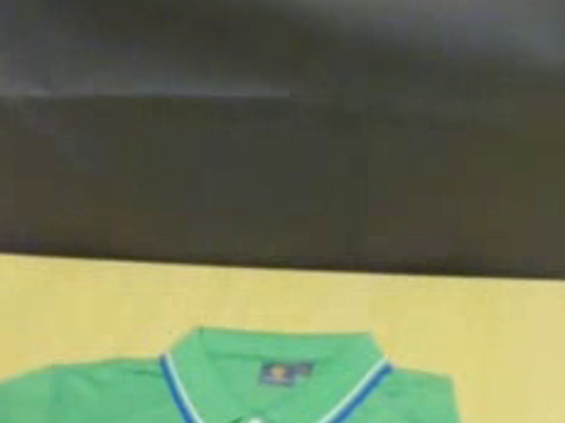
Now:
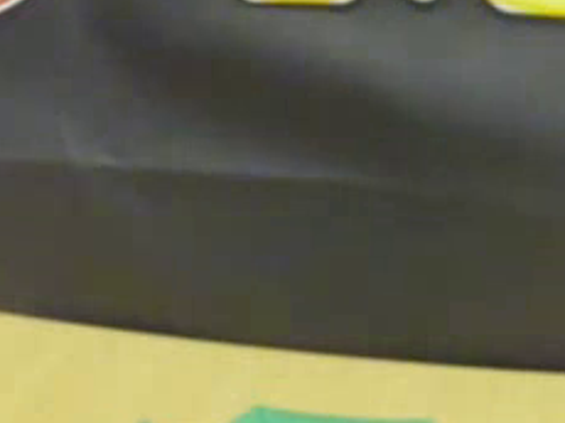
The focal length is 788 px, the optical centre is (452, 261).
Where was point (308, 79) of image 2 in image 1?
[227, 0]
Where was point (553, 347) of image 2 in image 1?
[488, 256]
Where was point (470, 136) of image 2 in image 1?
[392, 50]
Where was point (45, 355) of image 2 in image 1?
out of view
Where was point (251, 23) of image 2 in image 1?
out of view
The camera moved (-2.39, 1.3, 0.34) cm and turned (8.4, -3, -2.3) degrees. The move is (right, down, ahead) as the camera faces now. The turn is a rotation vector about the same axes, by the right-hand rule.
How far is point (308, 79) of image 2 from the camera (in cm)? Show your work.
In image 1: (227, 0)
Lens distortion: too large to triangulate
Depth by eye ≈ 62.9 cm
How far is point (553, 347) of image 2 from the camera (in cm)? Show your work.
In image 1: (488, 256)
Lens distortion: too large to triangulate
Depth by eye ≈ 72.6 cm
